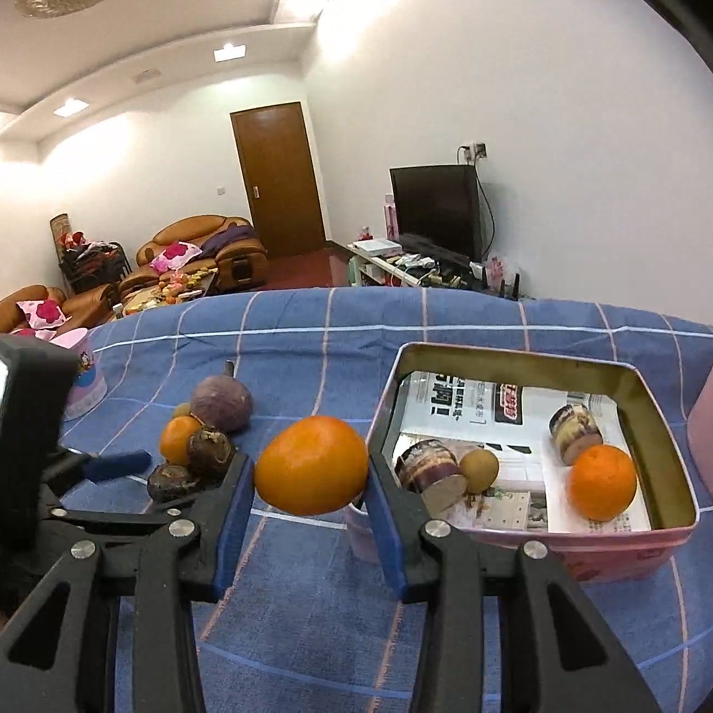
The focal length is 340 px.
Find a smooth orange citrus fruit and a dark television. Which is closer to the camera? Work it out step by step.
Smooth orange citrus fruit: at (313, 468), depth ≈ 10.5 cm
Dark television: at (435, 199), depth ≈ 144.5 cm
Depths: 10.5 < 144.5
Closer to the camera: smooth orange citrus fruit
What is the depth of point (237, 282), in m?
3.23
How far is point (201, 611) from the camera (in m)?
0.14
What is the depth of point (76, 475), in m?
0.17
